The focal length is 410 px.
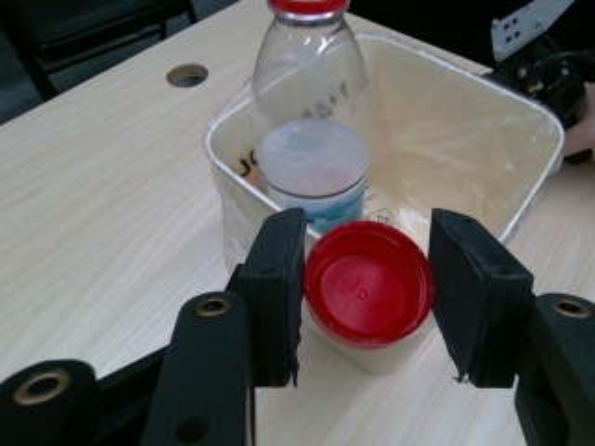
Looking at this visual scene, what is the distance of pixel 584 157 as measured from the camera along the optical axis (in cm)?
37.8

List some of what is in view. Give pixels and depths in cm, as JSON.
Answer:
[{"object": "red cap", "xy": [369, 285], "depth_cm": 8.9}]

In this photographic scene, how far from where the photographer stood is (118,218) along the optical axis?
0.375 meters

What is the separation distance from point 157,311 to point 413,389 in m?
0.199

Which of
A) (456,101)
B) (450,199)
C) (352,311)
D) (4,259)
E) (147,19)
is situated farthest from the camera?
(147,19)

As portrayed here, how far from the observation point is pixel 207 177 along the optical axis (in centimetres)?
40.0

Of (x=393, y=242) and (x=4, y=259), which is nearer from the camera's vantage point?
(x=393, y=242)

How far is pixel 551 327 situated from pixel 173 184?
375mm

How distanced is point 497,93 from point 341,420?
23.3 centimetres

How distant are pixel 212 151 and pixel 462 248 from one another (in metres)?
0.159

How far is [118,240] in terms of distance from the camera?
1.182 feet

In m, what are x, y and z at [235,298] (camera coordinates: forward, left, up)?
(0.075, 0.011, -0.014)

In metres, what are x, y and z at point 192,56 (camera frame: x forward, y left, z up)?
(0.527, 0.132, 0.212)

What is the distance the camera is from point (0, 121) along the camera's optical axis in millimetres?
1433

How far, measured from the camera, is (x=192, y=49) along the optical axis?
53.7 centimetres

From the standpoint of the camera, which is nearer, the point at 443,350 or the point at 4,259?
the point at 443,350

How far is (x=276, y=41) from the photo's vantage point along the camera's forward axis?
0.170 meters

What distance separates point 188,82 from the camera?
49.9 centimetres
